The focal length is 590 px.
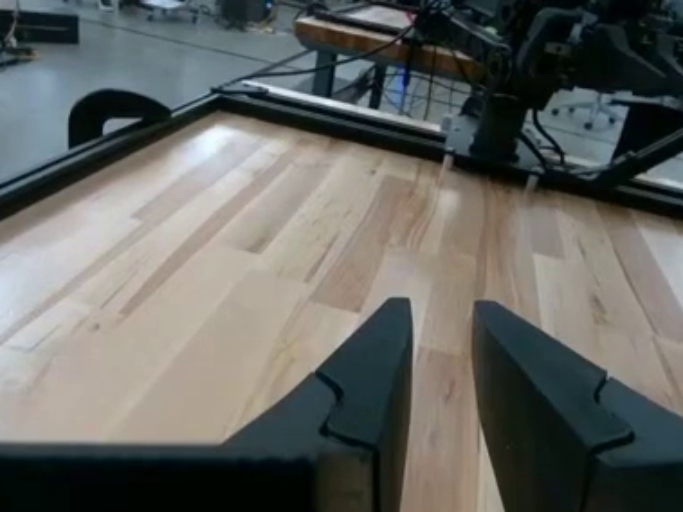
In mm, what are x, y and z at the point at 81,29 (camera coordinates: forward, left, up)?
(4229, 1832, 1608)

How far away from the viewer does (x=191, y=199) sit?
50.2cm

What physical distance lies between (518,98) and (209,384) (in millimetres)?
492

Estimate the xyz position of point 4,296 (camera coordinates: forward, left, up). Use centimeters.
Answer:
(36.0, 19.7, -2.3)

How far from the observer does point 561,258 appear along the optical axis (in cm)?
50.8

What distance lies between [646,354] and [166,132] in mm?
522

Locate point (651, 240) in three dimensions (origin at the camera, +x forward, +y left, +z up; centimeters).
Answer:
(57.5, -32.0, 1.6)

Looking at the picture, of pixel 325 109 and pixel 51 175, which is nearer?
pixel 51 175

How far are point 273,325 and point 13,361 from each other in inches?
5.41

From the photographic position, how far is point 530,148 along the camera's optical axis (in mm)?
697

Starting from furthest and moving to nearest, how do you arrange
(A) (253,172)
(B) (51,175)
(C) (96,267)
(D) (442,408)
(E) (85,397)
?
1. (A) (253,172)
2. (B) (51,175)
3. (C) (96,267)
4. (D) (442,408)
5. (E) (85,397)

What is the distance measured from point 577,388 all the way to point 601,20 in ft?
1.80

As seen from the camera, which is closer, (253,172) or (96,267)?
(96,267)

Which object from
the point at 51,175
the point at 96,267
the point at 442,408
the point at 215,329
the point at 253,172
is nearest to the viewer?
the point at 442,408

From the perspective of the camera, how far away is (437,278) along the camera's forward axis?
1.461ft

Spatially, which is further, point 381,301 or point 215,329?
point 381,301

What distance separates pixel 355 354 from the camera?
8.0cm

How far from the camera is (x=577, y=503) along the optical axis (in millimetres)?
61

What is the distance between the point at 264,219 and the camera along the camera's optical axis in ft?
1.61

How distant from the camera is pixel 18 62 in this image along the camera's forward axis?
135.23 inches

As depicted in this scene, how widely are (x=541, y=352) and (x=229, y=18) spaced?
4.40 meters

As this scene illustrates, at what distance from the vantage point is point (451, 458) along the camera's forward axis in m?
0.29

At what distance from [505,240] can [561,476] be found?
0.48m
